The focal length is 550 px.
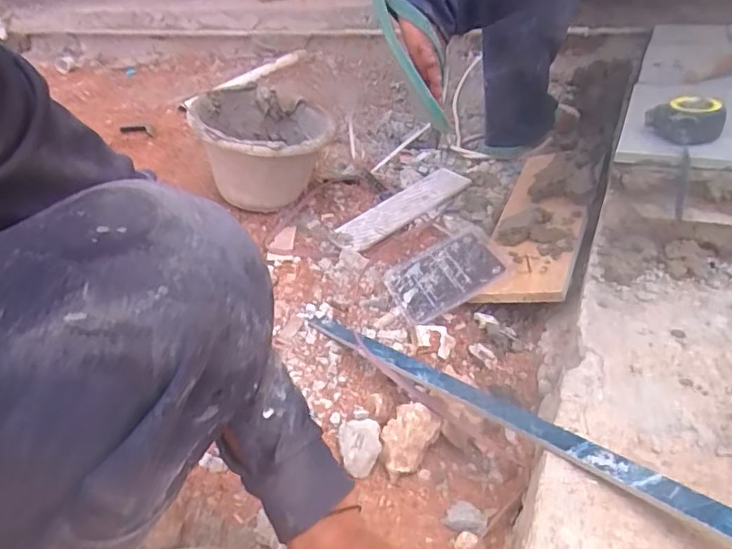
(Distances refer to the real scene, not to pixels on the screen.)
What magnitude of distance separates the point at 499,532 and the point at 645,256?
37.4cm

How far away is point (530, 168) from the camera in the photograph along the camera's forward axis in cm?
99.8

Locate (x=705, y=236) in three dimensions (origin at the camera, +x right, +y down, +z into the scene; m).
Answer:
(0.442, -0.049, 0.709)

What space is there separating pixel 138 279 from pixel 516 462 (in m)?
0.516

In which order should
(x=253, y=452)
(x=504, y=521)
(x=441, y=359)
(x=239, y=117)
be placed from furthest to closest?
(x=239, y=117) → (x=441, y=359) → (x=504, y=521) → (x=253, y=452)

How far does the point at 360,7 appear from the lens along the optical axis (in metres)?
1.523

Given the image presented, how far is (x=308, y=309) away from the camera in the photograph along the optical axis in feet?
2.815

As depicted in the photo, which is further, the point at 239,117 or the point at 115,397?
the point at 239,117

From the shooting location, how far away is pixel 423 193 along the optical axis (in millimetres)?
1061

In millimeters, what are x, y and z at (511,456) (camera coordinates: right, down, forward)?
(164, 204, 614)

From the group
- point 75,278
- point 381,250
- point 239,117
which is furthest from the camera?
point 239,117

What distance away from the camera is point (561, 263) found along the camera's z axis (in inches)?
29.94

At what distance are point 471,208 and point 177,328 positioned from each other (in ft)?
2.867

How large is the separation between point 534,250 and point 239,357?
2.132ft

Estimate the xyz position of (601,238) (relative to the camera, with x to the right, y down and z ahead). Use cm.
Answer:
(32.3, -4.9, 74.9)

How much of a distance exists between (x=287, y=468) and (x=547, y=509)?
0.718 feet

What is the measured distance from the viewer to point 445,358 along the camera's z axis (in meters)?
0.754

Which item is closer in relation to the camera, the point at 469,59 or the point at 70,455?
the point at 70,455

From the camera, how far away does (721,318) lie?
602 mm

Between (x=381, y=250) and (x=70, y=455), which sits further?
(x=381, y=250)

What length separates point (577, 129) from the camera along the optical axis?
3.676ft

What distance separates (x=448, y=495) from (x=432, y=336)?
235mm

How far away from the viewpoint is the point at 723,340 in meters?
0.572
